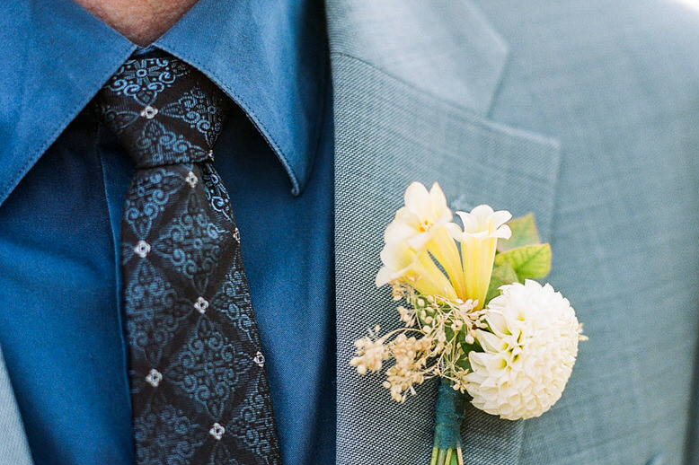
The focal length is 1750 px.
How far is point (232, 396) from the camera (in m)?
0.589
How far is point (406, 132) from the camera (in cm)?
63.3
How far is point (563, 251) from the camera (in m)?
0.646
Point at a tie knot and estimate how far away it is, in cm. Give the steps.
Location: (162, 110)
Edges: (101, 89), (218, 131)
Apparent size = sqrt((218 - 101)^2 + (131 - 89)^2) = 124 px
Physical size: about 4.3 cm
Depth = focal length * physical size / apparent size = 1750 * 4.3 / 124 = 60.7 cm
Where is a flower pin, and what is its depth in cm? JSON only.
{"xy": [468, 322], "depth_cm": 58.4}
